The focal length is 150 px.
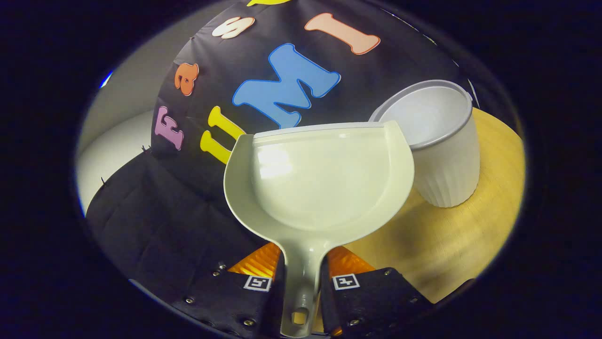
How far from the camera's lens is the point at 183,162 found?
75.3cm

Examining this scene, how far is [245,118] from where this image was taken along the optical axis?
24.07 inches

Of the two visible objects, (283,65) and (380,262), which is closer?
(380,262)

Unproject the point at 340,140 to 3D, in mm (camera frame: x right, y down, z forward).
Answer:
(45, -43, 167)

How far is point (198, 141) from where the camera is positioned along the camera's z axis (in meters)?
0.67

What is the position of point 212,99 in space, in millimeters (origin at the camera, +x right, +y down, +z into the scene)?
(-426, -400, 540)

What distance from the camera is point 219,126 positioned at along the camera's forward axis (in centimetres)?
63.0

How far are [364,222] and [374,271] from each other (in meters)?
0.06

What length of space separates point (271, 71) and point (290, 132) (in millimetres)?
526

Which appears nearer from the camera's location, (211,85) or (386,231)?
(386,231)

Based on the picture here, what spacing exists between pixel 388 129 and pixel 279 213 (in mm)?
166

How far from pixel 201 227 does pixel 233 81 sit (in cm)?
86.3

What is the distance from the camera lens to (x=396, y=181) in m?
0.13

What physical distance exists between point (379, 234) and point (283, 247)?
0.35 meters

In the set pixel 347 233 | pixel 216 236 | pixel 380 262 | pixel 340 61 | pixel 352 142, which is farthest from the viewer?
pixel 216 236

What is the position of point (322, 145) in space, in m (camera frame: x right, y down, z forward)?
(0.024, -0.037, 0.171)

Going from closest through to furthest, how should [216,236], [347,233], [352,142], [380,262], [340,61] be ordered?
[347,233], [352,142], [380,262], [340,61], [216,236]

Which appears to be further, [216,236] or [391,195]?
[216,236]

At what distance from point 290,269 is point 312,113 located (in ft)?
2.08

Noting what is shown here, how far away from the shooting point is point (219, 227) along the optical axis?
0.72m

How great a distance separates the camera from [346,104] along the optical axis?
575 mm

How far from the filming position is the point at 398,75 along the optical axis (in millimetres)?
433

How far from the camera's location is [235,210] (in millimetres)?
139
